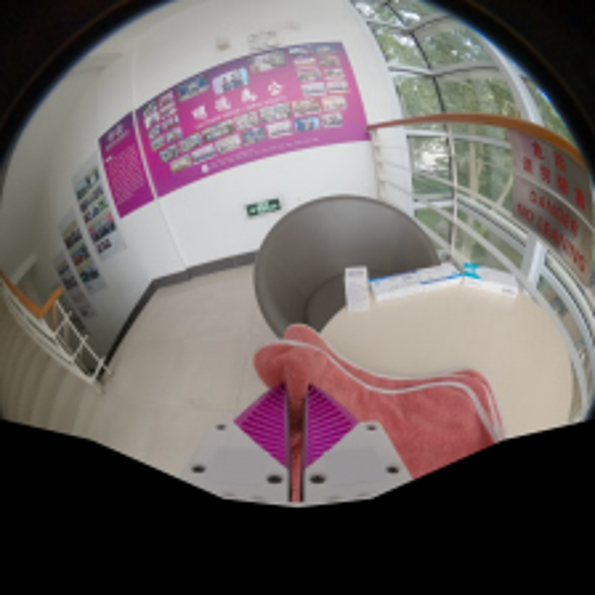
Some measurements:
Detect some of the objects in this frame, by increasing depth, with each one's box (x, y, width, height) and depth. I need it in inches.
1. white box: [345, 268, 24, 43]; 16.7 in
2. white box: [417, 263, 45, 29]; 17.4 in
3. white box: [369, 271, 56, 32]; 18.1 in
4. gray tub chair: [255, 197, 186, 140]; 40.1 in
5. green exit sign: [244, 199, 38, 19]; 85.0 in

